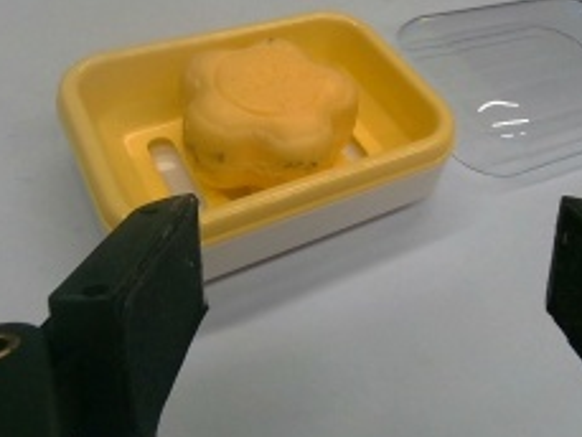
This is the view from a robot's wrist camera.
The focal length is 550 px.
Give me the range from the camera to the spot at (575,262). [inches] 3.5 in
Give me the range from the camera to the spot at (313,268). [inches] 7.8 in
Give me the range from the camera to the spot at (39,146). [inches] 8.7 in
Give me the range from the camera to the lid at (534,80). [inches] 11.1 in
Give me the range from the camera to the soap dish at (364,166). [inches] 7.1 in
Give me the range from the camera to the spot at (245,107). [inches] 7.0 in
